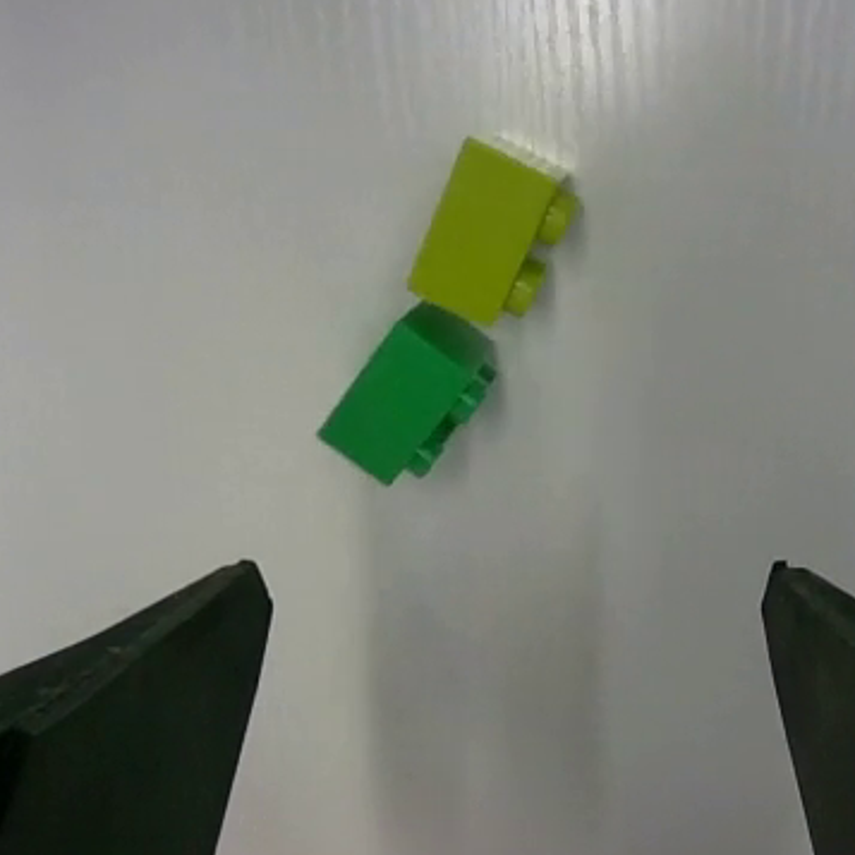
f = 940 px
> how far in front of the tool tip is the block at 506,204, along the approach
(in millimeters) No need to be exact.
approx. 73 millimeters
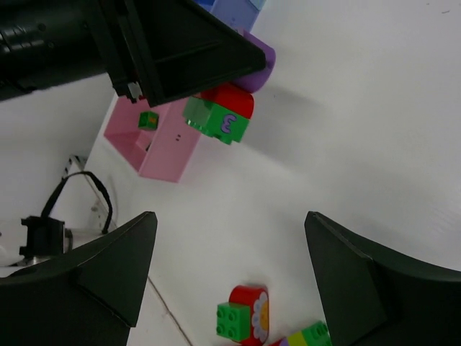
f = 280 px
> how far in front of the tool tip is the block at 217,122, along the approach
(in millimeters) No need to be exact.
approx. 79 millimeters
